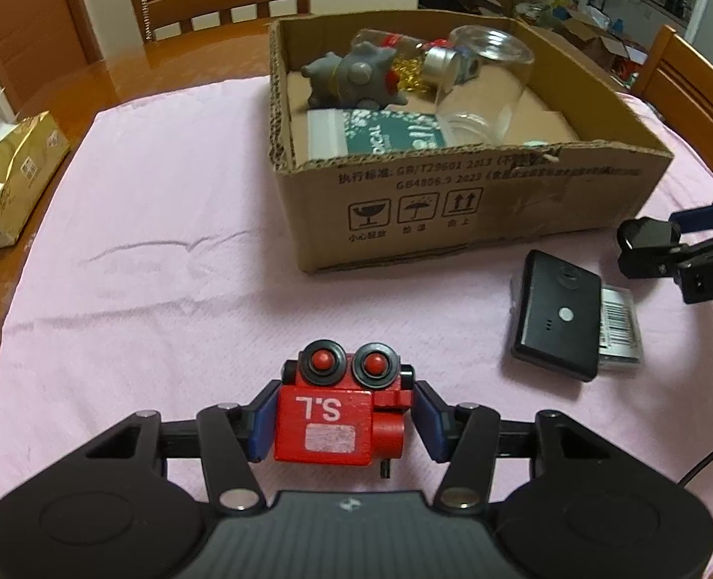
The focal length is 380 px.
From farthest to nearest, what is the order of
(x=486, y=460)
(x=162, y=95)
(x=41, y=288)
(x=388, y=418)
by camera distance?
(x=162, y=95) → (x=41, y=288) → (x=388, y=418) → (x=486, y=460)

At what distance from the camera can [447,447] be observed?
0.10 meters

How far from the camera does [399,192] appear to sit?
16.4 cm

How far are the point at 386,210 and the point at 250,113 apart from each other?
19.9 centimetres

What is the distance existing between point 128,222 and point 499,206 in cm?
24.1

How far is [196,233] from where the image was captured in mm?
221

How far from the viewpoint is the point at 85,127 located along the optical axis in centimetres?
31.0

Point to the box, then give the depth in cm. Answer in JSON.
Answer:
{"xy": [454, 203], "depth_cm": 17.7}

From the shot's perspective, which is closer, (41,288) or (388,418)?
(388,418)

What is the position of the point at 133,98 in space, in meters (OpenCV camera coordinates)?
(-0.254, -0.221, 0.333)

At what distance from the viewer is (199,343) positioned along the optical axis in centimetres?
18.2

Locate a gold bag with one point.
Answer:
(2, 183)

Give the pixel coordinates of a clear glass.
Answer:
[490, 82]

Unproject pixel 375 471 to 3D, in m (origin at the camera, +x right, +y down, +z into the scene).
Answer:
(0.009, 0.080, 0.153)

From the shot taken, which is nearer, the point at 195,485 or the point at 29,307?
the point at 195,485

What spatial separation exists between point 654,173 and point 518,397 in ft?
0.56

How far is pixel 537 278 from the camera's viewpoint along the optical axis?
184 millimetres

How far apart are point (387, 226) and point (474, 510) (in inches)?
5.71

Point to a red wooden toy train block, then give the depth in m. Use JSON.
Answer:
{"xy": [339, 414], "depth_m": 0.128}

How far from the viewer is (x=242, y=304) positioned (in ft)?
0.64

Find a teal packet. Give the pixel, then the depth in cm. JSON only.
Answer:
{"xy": [379, 132], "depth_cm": 18.7}

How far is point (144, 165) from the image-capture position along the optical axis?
261 mm

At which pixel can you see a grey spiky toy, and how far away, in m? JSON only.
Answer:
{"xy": [354, 78], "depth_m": 0.229}
